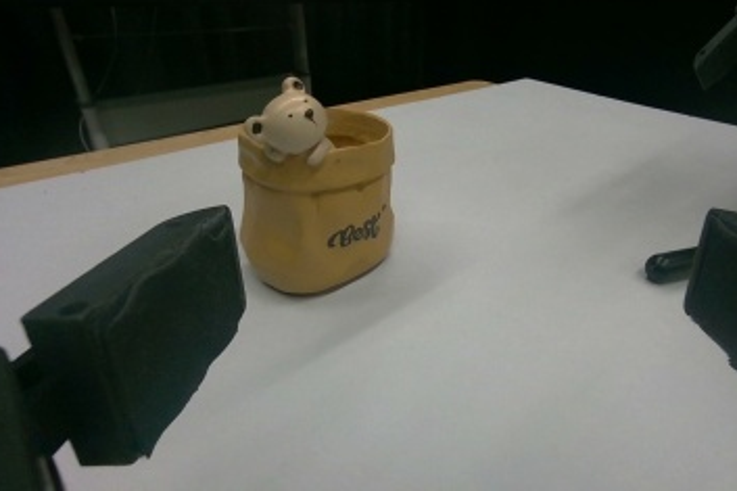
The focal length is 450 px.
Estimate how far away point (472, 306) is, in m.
0.231
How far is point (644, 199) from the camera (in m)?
0.354
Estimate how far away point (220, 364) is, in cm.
18.9
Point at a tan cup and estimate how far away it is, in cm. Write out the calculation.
Pixel: (316, 218)
Edge pixels: (244, 203), (388, 199)
Span in the image = sqrt((388 - 244)**2 + (203 - 199)**2) = 144 px
Real span ~ 7.1 cm
Depth = focal length * real span / span in the image = 450 * 7.1 / 144 = 22.2 cm
